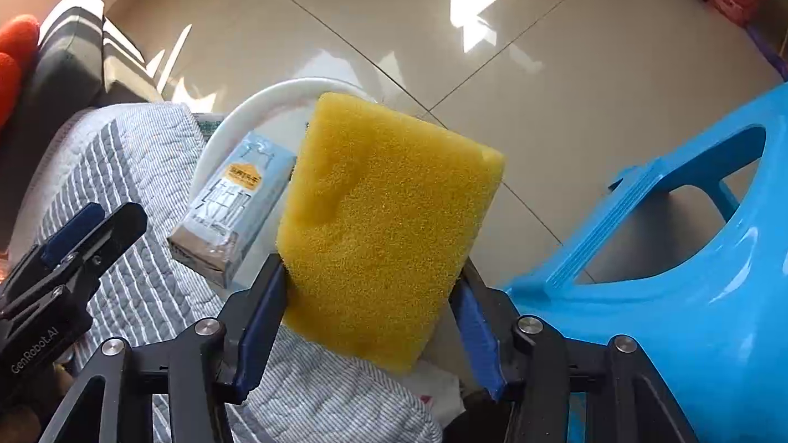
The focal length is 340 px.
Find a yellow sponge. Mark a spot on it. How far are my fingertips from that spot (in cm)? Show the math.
Where the fingertips would meet: pixel (371, 267), depth ≈ 12.9 cm
Yellow sponge: pixel (389, 221), depth ≈ 9.7 cm
Ahead = object depth − fingertip depth = 9.7 − 12.9 = -3.2 cm
Right of the fingertips ≈ 0.5 cm
Down from the fingertips ≈ -2.3 cm
Straight-line distance = √(ahead² + right² + down²) = √((-3.2)² + 0.5² + (-2.3)²) = 4.0 cm
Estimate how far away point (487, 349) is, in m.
0.072
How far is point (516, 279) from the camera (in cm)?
43.4
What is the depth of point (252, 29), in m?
0.790
